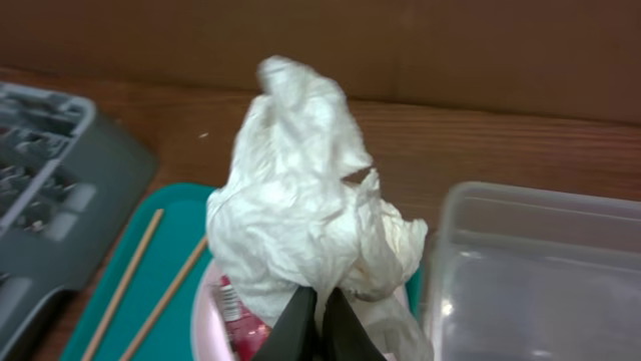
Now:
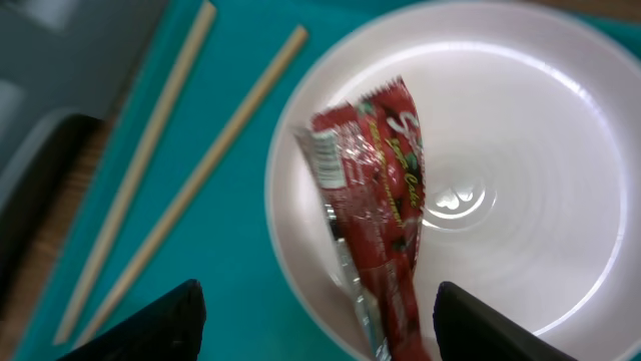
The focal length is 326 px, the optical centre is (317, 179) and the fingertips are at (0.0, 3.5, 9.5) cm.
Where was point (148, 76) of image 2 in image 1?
[117, 256]
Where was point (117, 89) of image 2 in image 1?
[94, 268]
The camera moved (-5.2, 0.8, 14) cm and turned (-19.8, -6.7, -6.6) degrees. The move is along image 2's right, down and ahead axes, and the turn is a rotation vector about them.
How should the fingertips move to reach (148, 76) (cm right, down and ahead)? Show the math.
Match in image 1: (117, 256)
Lens distortion: small
Without the rotation = (117, 256) rotated by (19.8, 6.7, 6.6) degrees = (167, 121)
Shift in y = 121 - 76 = 45 px
Pixels from centre = 121 - 179 = -58 px
Depth = (focal length * move down - pixels from centre * move ahead) / shift = (326 * 0.8 - (-58) * 14) / 45 = (260.8 - (-812)) / 45 = 1072.8 / 45 = 23.8 cm
Right of the camera: about -12.5 cm
Down from the camera: about -7.5 cm
Offset = (right, down, depth) - fingertips = (-12.5, -7.5, 23.8) - (0.0, 3.5, 9.5) = (-12.5, -11.0, 14.3) cm
Would closing now pinch that exact spot? no
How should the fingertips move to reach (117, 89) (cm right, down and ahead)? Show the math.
Match in image 1: (94, 268)
Lens distortion: too large to triangulate
Depth by eye: about 22.9 cm
Right of the camera: about -14.2 cm
Down from the camera: about -6.3 cm
Offset = (right, down, depth) - fingertips = (-14.2, -6.3, 22.9) - (0.0, 3.5, 9.5) = (-14.2, -9.8, 13.4) cm
Would closing now pinch that exact spot? no
